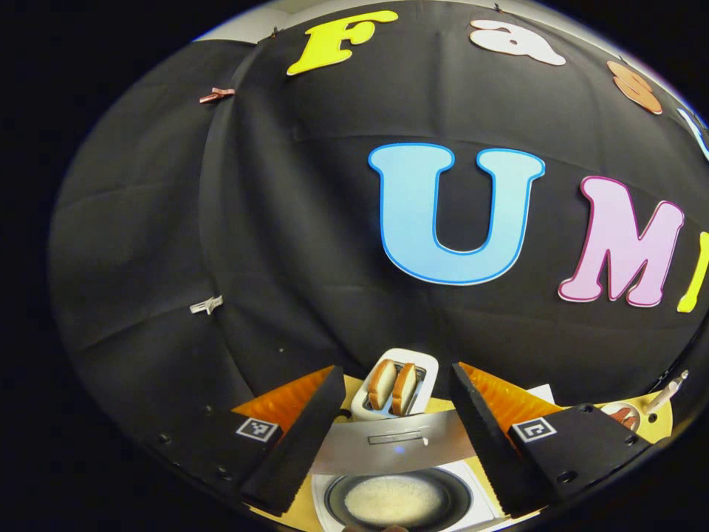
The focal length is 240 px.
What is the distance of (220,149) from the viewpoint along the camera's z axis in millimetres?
523

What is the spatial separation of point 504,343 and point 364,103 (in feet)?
2.18

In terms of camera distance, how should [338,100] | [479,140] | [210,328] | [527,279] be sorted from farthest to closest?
[210,328] > [338,100] > [527,279] > [479,140]

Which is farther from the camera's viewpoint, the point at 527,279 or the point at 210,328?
the point at 210,328

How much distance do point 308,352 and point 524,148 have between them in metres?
0.80

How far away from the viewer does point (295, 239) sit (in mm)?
546

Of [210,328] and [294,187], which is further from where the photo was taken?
[210,328]

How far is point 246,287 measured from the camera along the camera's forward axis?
633 millimetres

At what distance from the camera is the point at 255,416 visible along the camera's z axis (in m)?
0.09

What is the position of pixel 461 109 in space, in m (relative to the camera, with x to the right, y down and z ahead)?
(0.183, -0.338, 0.316)

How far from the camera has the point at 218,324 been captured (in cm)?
64.4

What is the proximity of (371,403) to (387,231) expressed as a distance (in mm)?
366

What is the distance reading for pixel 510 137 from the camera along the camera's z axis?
0.969ft

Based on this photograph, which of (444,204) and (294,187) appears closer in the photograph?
(444,204)

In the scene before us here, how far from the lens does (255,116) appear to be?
0.47m

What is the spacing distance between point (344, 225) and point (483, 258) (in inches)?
11.56

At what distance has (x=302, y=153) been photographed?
0.49 m

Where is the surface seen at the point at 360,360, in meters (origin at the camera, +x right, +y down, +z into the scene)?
(0.007, 0.286, 0.589)

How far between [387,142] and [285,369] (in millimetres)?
809

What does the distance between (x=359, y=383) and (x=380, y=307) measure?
26.5 cm

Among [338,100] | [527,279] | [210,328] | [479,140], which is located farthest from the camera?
[210,328]

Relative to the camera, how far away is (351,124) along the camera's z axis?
1.363 ft

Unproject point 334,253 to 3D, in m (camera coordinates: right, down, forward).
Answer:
(-0.044, -0.031, 0.524)
